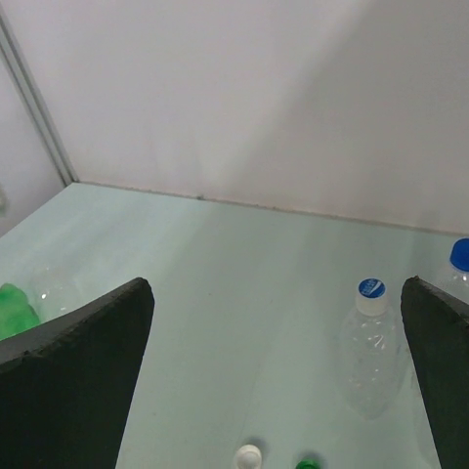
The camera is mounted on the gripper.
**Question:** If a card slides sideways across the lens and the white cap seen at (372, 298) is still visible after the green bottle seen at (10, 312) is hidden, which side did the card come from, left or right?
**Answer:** left

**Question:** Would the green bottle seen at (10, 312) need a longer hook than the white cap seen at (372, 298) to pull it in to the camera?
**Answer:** yes

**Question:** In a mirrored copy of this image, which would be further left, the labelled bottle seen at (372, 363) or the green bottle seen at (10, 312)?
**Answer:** the labelled bottle

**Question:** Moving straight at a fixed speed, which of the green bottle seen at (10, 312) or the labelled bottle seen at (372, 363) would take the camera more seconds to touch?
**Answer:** the green bottle

